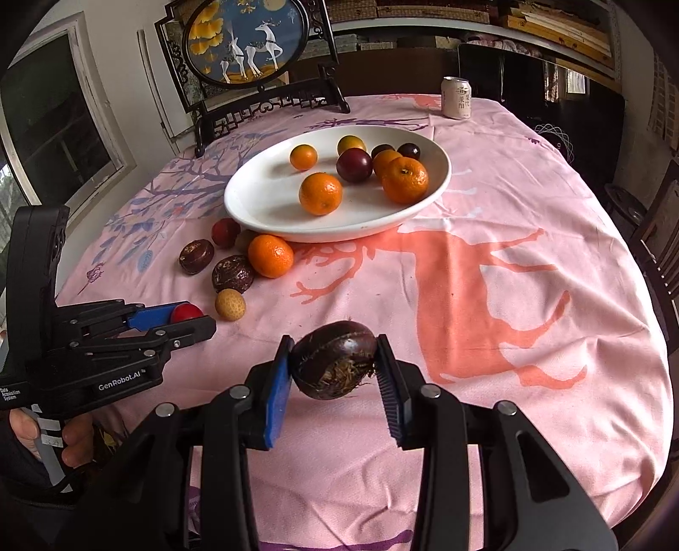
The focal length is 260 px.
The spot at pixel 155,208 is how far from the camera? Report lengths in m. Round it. roughly 0.38 m
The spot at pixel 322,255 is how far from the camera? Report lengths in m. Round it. roughly 0.23 m
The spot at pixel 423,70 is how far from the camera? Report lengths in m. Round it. roughly 0.87 m
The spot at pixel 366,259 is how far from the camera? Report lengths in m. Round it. roughly 0.22 m
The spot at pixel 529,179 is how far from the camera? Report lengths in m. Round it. roughly 0.25 m
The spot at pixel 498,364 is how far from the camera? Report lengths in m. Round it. roughly 0.14 m
